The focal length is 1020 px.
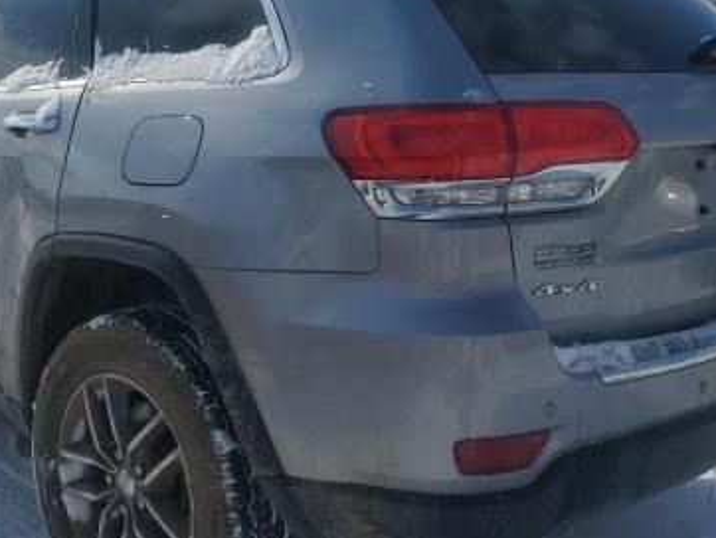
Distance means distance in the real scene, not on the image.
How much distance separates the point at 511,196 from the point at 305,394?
593mm

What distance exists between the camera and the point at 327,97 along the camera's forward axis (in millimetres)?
2121

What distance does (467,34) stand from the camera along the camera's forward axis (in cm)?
216

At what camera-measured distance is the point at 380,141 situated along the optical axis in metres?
2.03

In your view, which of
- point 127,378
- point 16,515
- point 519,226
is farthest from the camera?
point 16,515

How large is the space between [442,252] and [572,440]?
0.49 m

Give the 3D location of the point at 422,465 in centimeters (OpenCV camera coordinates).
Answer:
(13, 39, 207)

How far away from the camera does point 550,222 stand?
2070 millimetres

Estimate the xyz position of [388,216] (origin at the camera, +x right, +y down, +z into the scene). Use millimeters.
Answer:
(61, -105, 2025)

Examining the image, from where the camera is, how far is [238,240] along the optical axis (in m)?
2.20

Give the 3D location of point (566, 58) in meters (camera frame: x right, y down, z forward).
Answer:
(0.46, -0.47, 2.26)

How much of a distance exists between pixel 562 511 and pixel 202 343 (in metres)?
0.86

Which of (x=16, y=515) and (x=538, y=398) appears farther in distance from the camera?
(x=16, y=515)

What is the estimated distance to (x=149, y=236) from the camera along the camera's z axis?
2380 millimetres

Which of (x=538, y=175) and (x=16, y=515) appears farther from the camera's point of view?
(x=16, y=515)

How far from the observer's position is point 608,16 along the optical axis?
2499 millimetres

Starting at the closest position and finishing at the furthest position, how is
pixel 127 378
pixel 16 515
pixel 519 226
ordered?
1. pixel 519 226
2. pixel 127 378
3. pixel 16 515

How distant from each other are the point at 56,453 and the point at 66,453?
4 cm

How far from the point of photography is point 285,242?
2129 millimetres

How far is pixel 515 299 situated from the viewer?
2.04 meters

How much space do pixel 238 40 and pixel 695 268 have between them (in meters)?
1.19

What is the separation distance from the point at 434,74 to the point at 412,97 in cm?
7
